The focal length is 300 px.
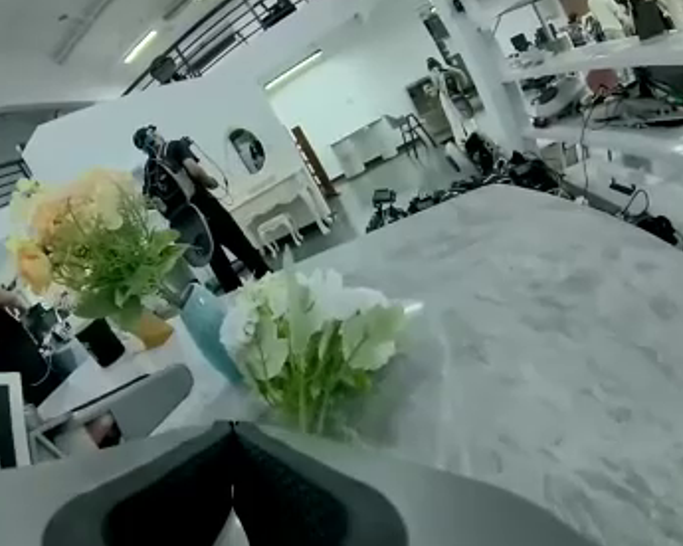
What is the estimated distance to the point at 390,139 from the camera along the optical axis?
4907 millimetres

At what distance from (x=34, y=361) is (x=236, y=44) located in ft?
16.795

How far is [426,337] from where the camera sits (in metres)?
0.277

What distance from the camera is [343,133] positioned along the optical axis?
480.5cm

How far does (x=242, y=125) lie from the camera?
316.1cm

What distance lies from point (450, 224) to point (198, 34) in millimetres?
5748

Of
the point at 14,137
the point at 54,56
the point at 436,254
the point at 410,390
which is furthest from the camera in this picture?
the point at 54,56

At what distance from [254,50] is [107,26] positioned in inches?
137.11

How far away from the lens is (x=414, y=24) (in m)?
4.287

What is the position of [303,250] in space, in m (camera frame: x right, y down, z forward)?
(-0.384, -0.240, 3.159)

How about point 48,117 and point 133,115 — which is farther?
point 48,117

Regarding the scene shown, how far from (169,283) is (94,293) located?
0.241 ft

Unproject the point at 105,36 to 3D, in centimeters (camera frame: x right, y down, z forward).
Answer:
(-426.3, -499.7, 383.0)

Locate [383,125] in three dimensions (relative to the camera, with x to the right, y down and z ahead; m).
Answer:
(0.772, -2.376, 4.816)

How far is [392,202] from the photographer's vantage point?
1798 mm

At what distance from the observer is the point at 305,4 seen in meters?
3.644

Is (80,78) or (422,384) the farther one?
(80,78)

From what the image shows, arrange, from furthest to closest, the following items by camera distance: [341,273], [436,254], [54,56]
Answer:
[54,56] > [341,273] > [436,254]

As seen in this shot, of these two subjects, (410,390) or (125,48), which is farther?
(125,48)

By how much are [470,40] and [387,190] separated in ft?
4.735

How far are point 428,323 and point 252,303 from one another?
0.165m

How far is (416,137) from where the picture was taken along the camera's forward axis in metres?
4.651

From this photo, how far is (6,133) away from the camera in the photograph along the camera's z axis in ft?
9.120
